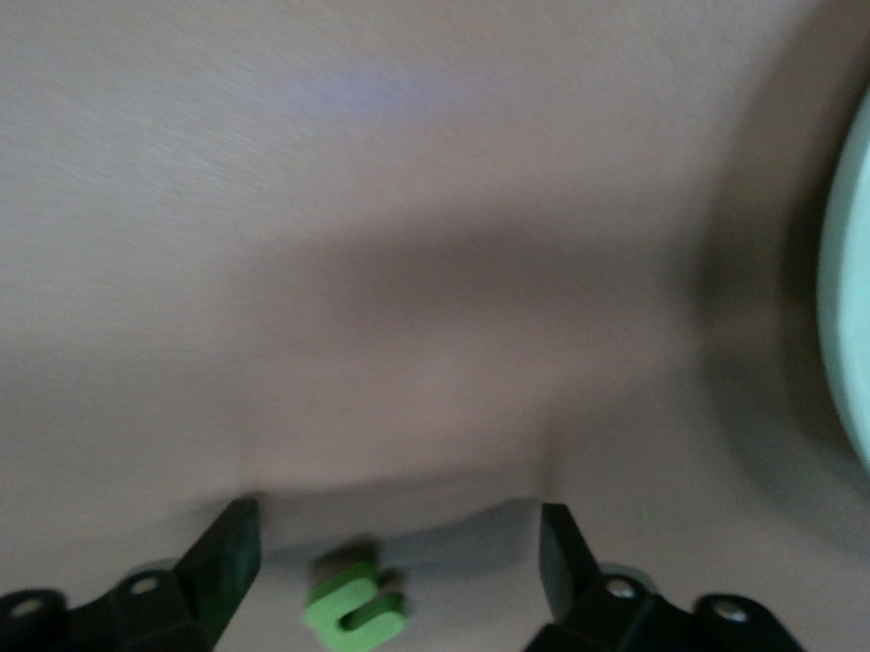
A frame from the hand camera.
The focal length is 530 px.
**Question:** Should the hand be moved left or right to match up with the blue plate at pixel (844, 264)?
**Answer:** right

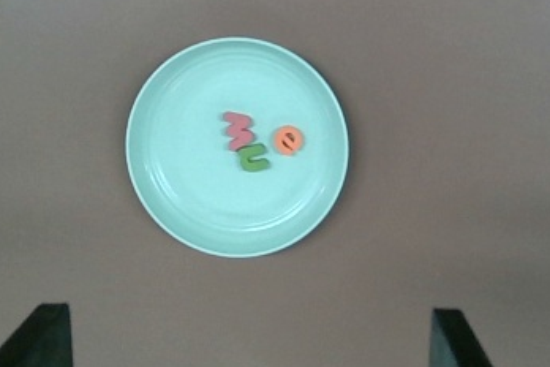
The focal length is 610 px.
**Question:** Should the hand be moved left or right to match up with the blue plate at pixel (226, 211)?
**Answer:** left

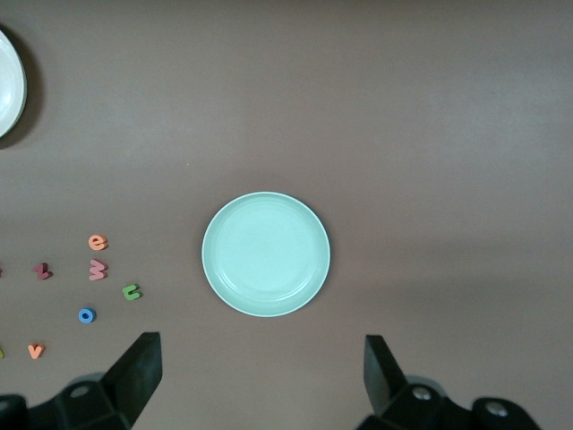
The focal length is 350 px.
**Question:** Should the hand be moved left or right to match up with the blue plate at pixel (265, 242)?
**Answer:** left

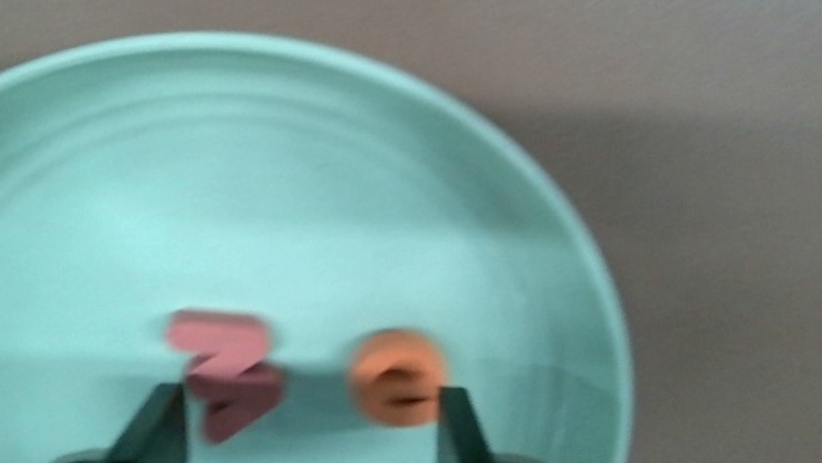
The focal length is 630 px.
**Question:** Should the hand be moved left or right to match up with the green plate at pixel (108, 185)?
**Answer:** left

